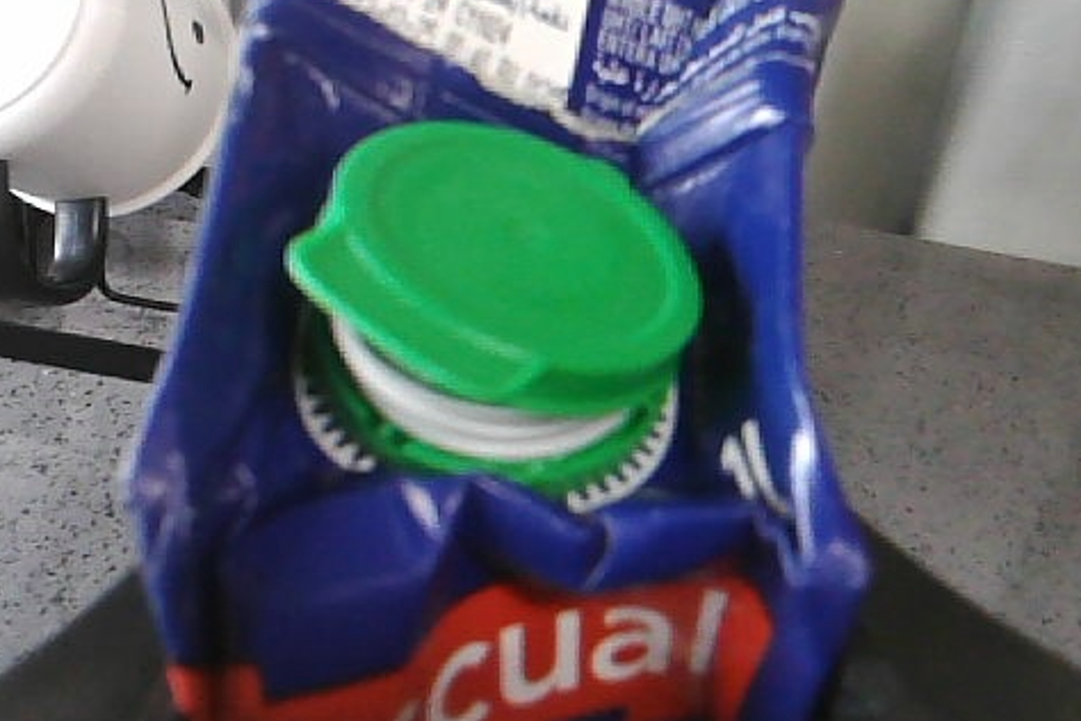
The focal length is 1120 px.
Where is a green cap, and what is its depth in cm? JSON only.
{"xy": [498, 261], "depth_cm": 8.0}
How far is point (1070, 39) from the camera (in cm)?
48.4
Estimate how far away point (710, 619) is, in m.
0.081
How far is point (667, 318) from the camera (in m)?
0.080
